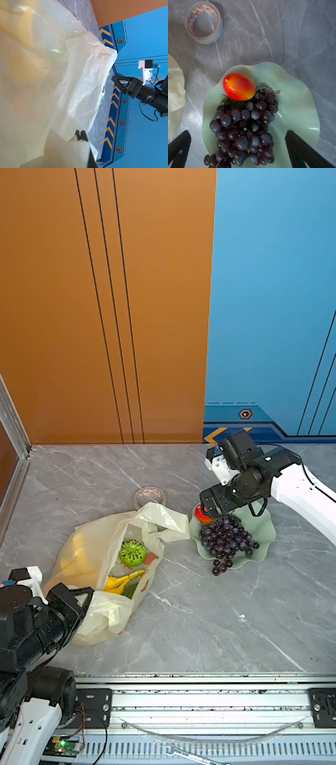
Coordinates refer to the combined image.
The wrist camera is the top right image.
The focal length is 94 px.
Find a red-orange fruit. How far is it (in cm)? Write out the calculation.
Location: (239, 86)
Edge pixels: (233, 99), (245, 75)
Span in pixels = √((245 − 233)² + (99 − 75)²) = 27 px
Real span ≈ 4.6 cm
Distance = focal length × real span ÷ span in pixels = 94 × 4.6 ÷ 27 = 16.0 cm
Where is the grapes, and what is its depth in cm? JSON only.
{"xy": [239, 131], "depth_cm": 18.0}
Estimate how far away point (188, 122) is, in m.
0.261
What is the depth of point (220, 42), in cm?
25.5
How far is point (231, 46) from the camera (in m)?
0.252
